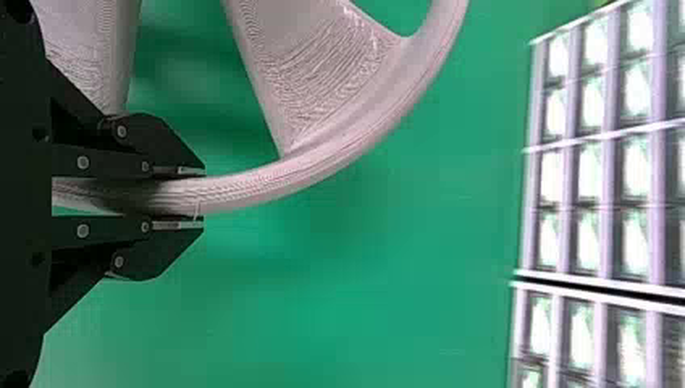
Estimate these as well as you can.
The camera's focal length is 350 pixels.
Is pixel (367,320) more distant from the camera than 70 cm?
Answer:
No
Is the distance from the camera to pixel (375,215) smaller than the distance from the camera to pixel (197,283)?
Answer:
No
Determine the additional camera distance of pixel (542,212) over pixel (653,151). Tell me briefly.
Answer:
8.2 cm more distance.
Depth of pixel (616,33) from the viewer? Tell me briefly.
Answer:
It's roughly 39.1 cm from the lens.
